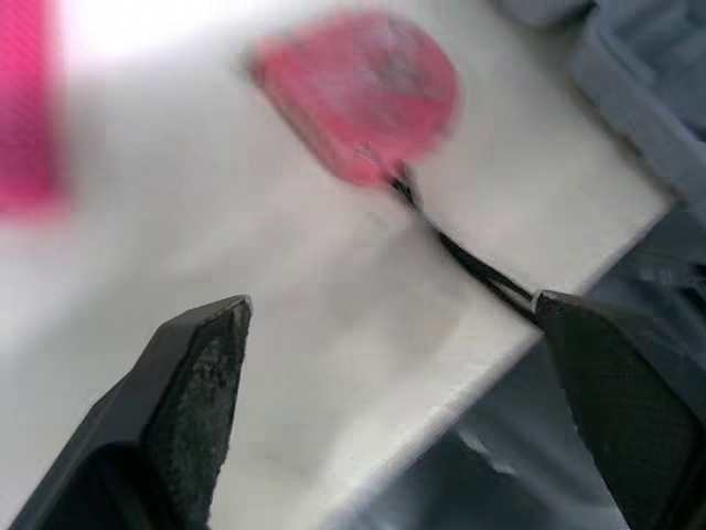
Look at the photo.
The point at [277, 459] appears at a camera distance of 113 millimetres.
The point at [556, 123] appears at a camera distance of 159 millimetres.
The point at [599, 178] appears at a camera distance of 156 millimetres.
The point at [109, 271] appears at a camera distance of 117 millimetres.
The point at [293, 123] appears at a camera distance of 139 millimetres.
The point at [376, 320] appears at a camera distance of 130 millimetres.
